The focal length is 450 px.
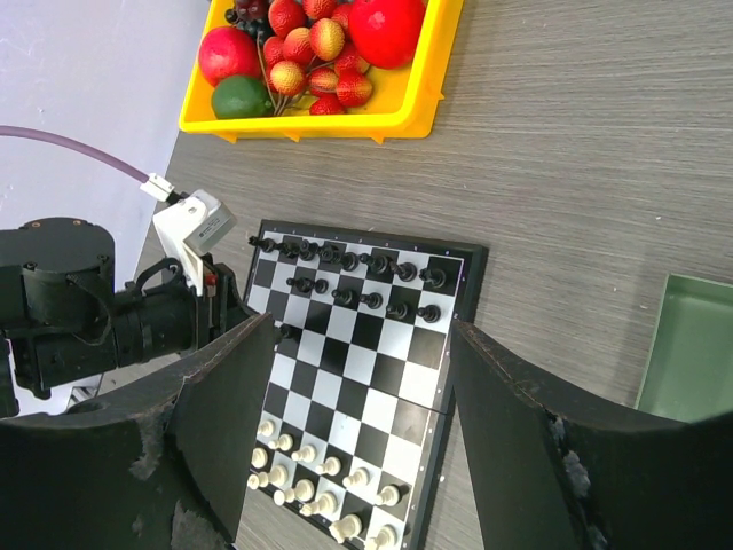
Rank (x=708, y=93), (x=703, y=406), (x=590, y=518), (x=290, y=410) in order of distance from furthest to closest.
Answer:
(x=290, y=410)
(x=708, y=93)
(x=703, y=406)
(x=590, y=518)

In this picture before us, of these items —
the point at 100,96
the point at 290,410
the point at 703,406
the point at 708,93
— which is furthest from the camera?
the point at 100,96

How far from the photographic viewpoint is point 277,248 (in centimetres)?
47.3

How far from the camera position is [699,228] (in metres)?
0.297

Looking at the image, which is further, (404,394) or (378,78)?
(378,78)

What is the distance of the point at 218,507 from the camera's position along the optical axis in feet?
0.324

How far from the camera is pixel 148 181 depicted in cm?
34.0

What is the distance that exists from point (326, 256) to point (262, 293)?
0.112m

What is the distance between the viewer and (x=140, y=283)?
0.345 m

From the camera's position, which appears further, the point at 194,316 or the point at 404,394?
the point at 404,394

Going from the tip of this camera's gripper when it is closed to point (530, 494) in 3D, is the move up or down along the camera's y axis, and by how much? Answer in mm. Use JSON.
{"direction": "down", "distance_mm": 20}

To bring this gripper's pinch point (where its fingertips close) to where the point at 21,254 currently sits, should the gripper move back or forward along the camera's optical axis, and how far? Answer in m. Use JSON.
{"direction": "forward", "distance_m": 0.114}

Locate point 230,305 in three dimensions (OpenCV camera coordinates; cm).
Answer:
(-11.6, 2.6, 37.8)

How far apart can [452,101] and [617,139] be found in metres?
0.153

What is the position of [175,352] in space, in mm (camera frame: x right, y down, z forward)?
(-157, 63, 363)

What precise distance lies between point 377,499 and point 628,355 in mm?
223

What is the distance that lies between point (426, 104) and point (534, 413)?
37.7cm

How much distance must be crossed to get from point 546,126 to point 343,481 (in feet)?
1.167

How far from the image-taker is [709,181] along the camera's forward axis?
29.8 cm

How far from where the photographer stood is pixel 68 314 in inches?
11.02

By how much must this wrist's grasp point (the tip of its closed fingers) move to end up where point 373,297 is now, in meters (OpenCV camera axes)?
(0.008, 0.003, 0.263)

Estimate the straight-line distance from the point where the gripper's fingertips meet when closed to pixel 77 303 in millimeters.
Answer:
222

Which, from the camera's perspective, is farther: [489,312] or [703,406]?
[489,312]

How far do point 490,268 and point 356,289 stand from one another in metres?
0.128

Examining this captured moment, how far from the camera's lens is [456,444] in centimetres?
36.6

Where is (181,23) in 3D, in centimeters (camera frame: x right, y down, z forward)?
(-31.2, -41.9, 74.1)

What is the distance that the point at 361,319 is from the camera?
16.65 inches
